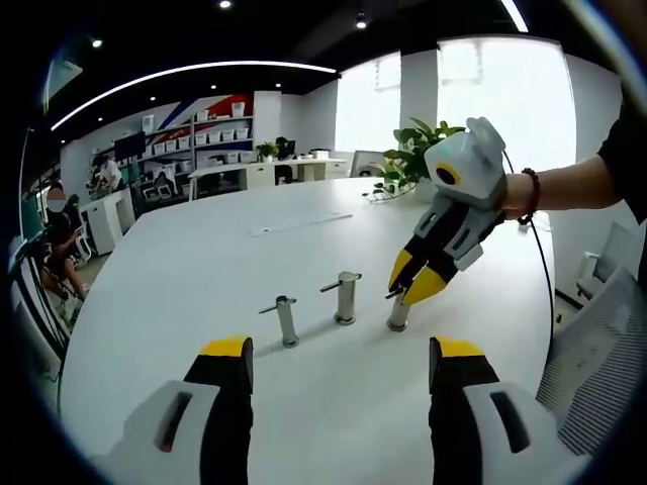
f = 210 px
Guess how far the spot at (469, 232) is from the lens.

7.2 inches.

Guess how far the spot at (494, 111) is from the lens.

60.0 inches.

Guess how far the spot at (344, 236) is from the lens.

19.1 inches.

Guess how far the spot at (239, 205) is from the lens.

28.3 inches.

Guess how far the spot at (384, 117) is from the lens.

118.3 inches.

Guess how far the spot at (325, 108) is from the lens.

166.1 inches.

